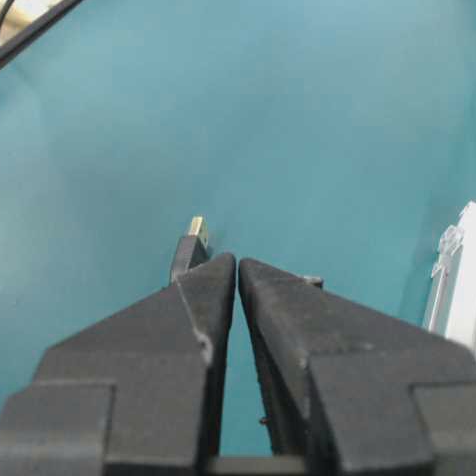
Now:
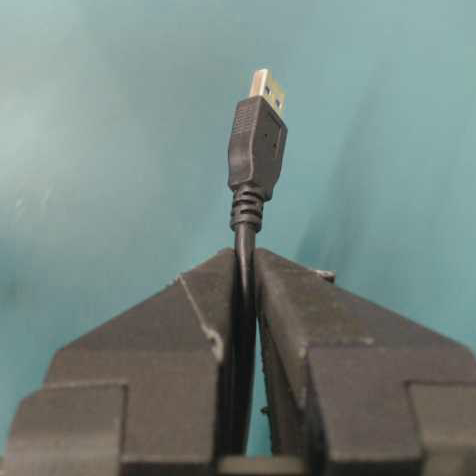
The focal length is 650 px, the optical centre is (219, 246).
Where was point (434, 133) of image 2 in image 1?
[333, 272]
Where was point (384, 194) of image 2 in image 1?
hidden
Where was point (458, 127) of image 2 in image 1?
[353, 269]
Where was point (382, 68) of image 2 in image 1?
[293, 217]
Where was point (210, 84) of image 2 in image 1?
[150, 218]
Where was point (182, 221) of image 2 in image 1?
hidden
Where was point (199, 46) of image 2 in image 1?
[143, 186]
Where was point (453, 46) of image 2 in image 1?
[352, 204]
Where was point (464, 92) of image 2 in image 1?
[359, 241]
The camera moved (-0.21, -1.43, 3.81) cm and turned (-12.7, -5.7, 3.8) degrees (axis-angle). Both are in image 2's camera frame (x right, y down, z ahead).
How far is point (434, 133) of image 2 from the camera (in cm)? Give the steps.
Match in image 1: (333, 272)
Lens distortion: small
Corrected for the turn = (333, 272) rotated by (12.7, 5.7, -3.8) degrees = (401, 115)
Disparity in x = 401 - 434 = -33 px
Pixels from centre = 401 - 219 = 182 px
Depth = (focal length * move right - pixels from centre * move ahead) / disparity = (650 * (-0.21) - 182 * 3.81) / (-33) = (-136.5 - 693.42) / (-33) = -829.92 / (-33) = 25.1 cm
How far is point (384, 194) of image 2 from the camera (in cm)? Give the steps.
Match in image 1: hidden, so can't triangulate
Depth ~ 23.2 cm
